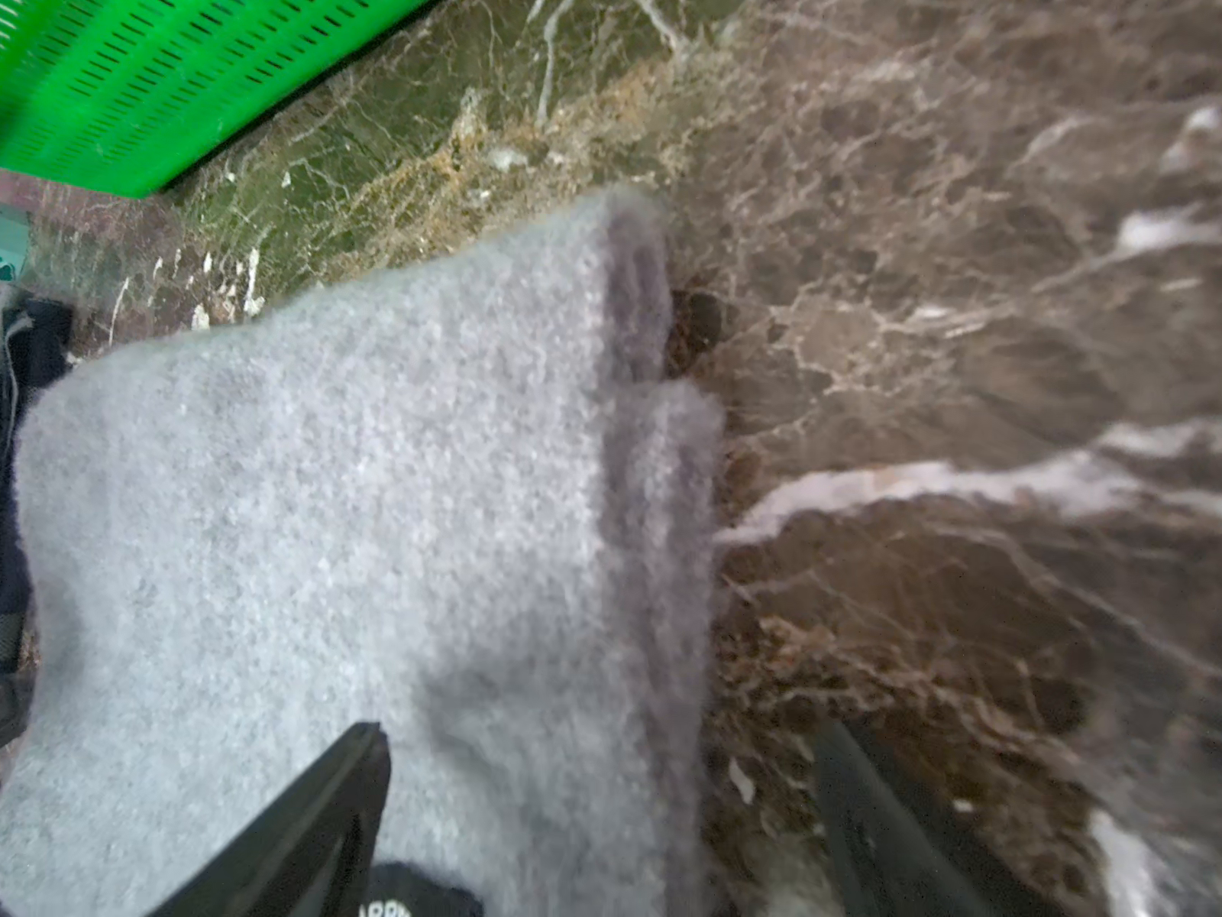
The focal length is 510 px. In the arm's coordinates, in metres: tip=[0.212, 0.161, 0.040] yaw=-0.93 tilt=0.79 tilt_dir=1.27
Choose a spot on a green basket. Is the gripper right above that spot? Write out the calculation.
Green basket: pixel (89, 93)
Spot straight below the gripper: (598, 753)
Gap right in the picture ≈ -0.213 m
Gap up in the picture ≈ 0.198 m
Picture right, in the arm's axes = (cos(yaw), sin(yaw)) = (cos(-0.93), sin(-0.93)) = (0.598, -0.802)
Picture up, in the arm's axes = (-sin(yaw), cos(yaw)) = (0.802, 0.598)
Move = gap right × picture right + gap up × picture up = -0.213 × (0.598, -0.802) + 0.198 × (0.802, 0.598) = (0.031, 0.289) m
Goal = tip + move = (0.212, 0.161) + (0.031, 0.289) = (0.243, 0.450) m
Length of the move = √(0.031² + 0.289²) = 0.291 m
Lined up (within 0.02 m)? 0.291 ≥ 0.02, so no
